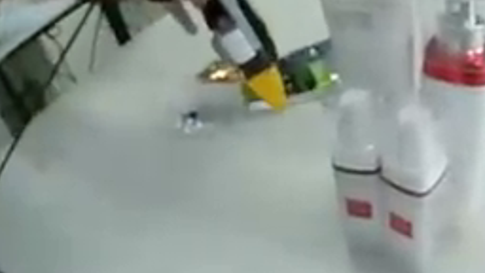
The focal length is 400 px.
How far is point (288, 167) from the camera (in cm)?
34.1
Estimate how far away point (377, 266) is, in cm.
25.1
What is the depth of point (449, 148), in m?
0.21
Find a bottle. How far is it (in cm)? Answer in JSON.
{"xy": [413, 154], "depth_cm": 17.8}
